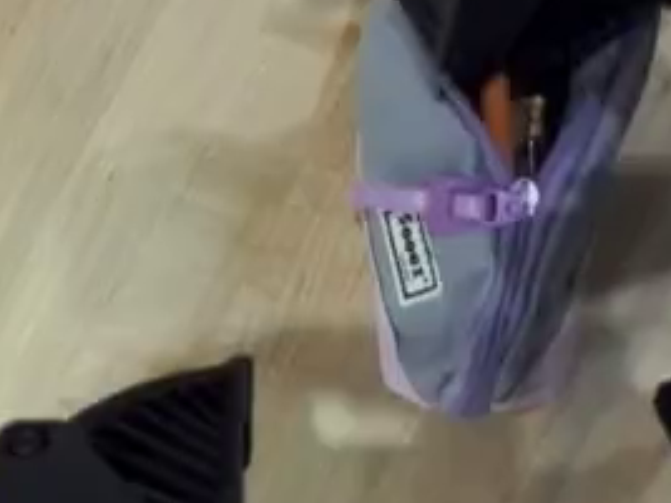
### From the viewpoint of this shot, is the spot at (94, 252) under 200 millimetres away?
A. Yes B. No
B

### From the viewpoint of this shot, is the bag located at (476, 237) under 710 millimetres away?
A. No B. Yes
B

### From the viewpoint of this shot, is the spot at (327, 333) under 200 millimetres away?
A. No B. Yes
A

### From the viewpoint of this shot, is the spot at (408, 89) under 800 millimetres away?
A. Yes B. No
A

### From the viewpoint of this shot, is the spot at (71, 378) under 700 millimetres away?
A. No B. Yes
B

